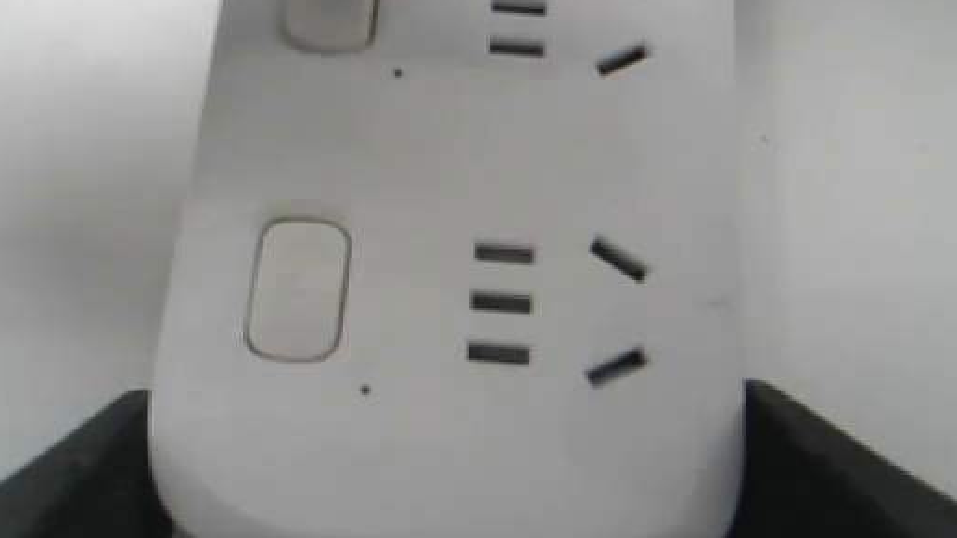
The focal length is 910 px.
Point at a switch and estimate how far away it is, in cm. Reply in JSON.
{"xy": [301, 269], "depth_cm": 10.3}
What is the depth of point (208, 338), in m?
0.101
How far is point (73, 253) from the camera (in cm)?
13.9
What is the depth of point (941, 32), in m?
0.158
